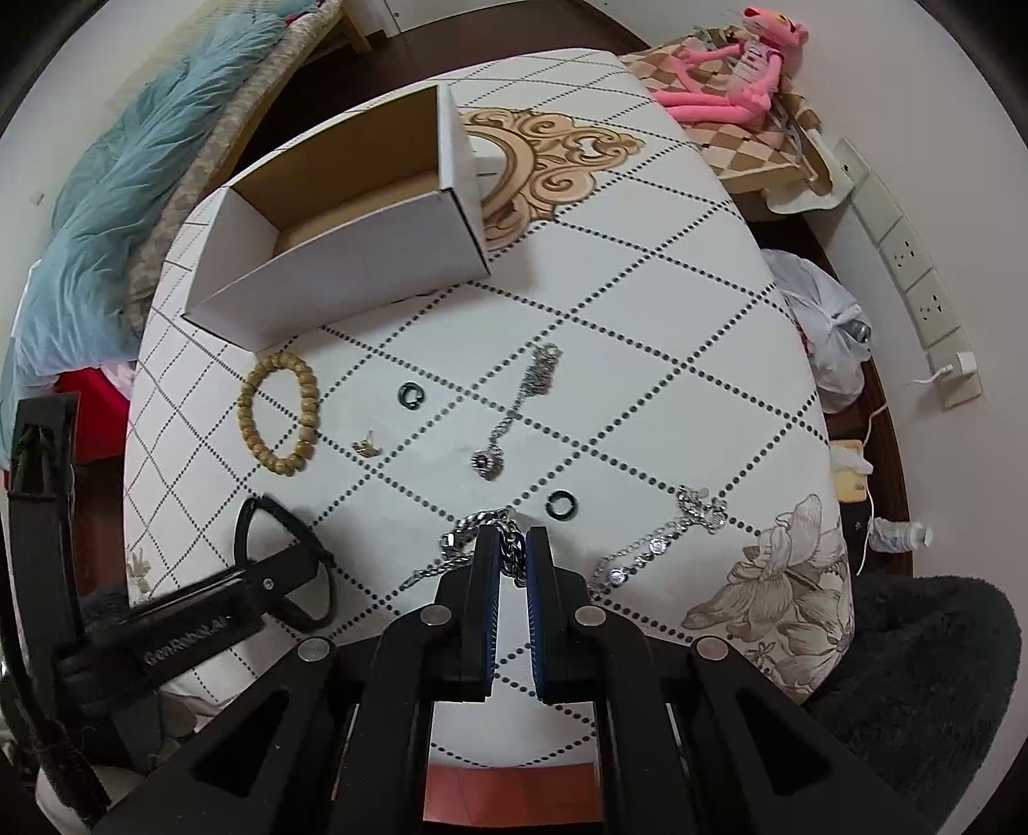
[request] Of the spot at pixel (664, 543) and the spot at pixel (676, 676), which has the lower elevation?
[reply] the spot at pixel (664, 543)
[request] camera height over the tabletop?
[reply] 0.177m
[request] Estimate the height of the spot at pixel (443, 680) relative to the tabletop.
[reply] 0.111m
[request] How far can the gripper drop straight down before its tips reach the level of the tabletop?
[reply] 0.045m
